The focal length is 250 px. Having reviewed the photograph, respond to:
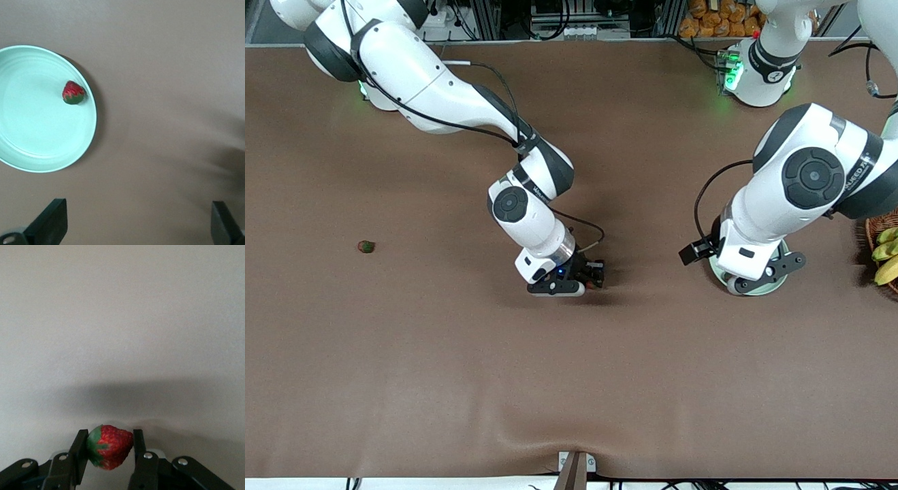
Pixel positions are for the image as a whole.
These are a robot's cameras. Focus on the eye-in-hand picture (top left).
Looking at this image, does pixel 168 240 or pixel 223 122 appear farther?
pixel 168 240

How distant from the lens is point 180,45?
360 millimetres

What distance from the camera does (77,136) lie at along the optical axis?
410mm

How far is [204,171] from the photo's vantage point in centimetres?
40.5

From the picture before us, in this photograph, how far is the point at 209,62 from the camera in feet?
1.179

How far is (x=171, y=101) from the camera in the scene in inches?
15.10

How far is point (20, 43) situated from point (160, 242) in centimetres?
41.4

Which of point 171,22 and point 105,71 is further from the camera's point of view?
point 105,71

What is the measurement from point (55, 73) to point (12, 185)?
21.9cm

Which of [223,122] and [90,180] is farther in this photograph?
[90,180]

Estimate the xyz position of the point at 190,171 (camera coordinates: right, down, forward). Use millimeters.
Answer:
(116, 83, 408)

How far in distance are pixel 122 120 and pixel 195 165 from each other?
14.3 centimetres

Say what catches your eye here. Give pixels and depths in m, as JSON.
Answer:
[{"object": "plate", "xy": [1, 131], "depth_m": 0.430}]

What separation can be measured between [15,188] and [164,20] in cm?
38.1

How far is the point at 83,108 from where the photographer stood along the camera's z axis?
0.398 m

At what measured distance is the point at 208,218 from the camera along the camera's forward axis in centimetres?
42.6

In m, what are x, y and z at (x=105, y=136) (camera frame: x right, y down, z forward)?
(-0.027, 0.022, 0.413)

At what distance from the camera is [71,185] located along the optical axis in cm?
44.7
